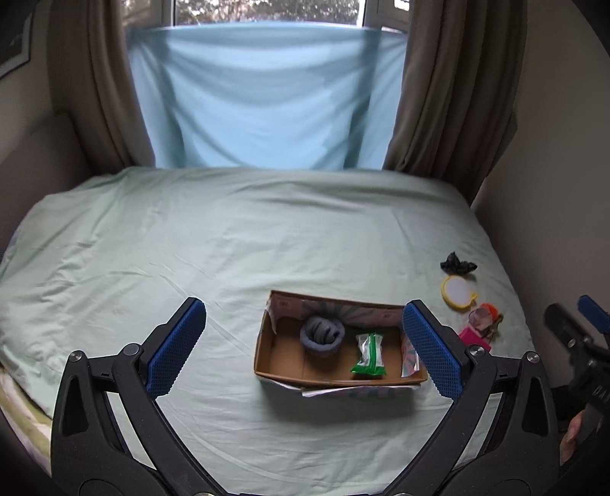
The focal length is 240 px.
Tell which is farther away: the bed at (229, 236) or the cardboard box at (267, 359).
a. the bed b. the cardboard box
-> a.
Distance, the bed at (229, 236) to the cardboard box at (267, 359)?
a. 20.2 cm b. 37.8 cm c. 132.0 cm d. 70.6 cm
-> b.
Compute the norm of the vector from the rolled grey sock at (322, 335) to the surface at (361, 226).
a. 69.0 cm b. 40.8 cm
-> b.
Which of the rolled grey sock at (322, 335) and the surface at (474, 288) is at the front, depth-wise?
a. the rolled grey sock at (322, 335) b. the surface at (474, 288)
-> a.
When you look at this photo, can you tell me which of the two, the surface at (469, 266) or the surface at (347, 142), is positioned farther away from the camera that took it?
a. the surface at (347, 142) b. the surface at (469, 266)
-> a.
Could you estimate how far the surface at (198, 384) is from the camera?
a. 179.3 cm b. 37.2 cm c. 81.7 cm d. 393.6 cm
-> b.
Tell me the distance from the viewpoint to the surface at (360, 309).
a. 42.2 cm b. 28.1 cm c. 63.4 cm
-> a.
